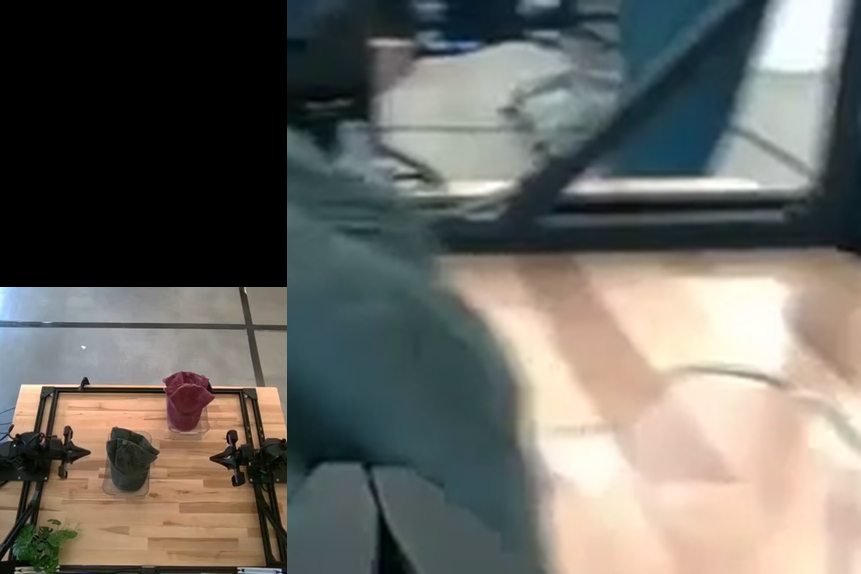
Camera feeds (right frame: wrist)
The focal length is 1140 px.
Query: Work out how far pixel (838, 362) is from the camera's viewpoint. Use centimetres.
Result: 64.2 centimetres.
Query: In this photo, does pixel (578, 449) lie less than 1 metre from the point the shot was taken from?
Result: Yes.
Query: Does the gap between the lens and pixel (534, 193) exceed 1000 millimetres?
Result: No.
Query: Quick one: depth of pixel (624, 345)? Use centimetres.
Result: 63.6 centimetres.
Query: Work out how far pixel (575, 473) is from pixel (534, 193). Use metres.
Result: 0.323 metres.
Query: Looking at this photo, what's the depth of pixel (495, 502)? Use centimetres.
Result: 21.7 centimetres.
